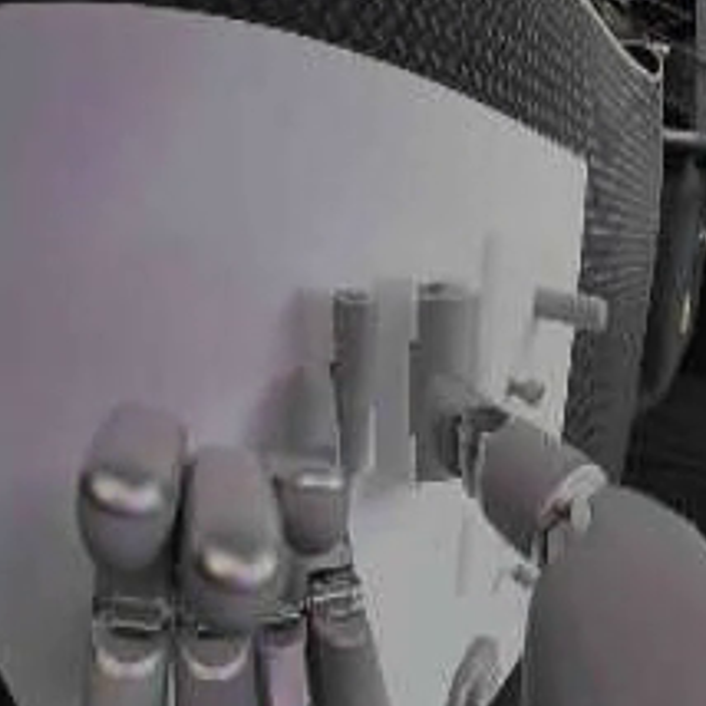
**Camera-to-surface at (575, 305) range?**
About 9.1 in from the camera.

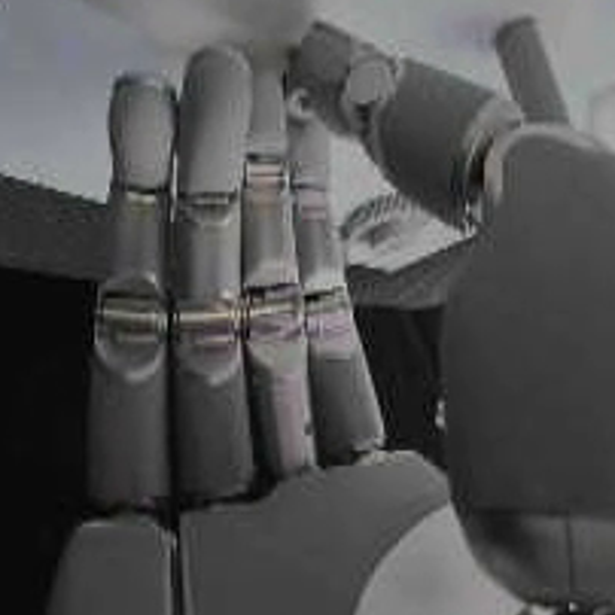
**Camera-to-surface at (132, 16) range?**
About 4.0 in from the camera.

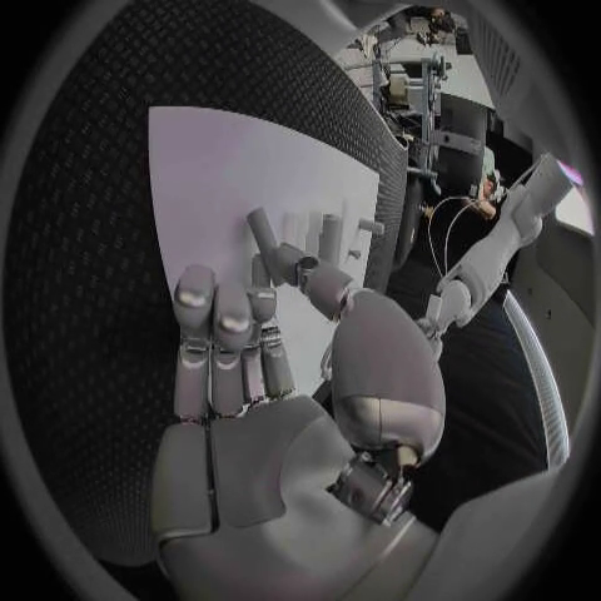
**Camera-to-surface at (162, 183) range?**
About 2.9 in from the camera.

